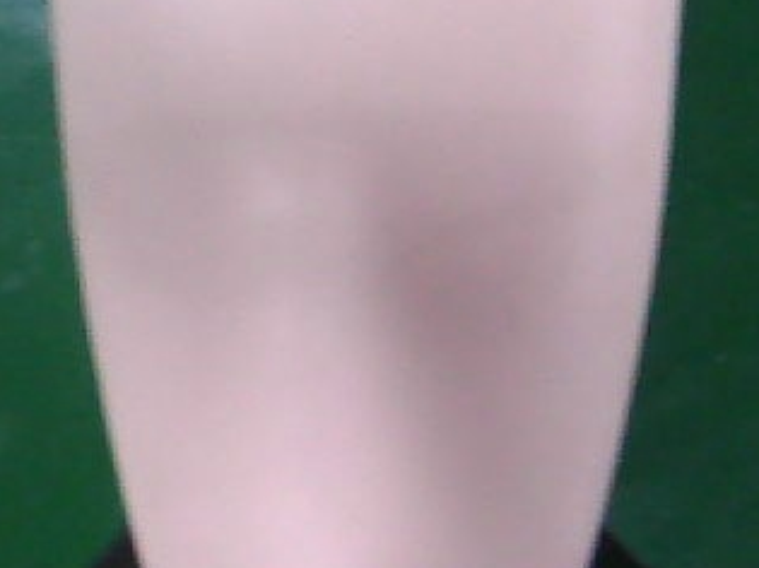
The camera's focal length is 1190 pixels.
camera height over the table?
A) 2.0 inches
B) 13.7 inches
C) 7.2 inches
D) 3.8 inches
C
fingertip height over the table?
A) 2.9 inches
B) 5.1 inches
A
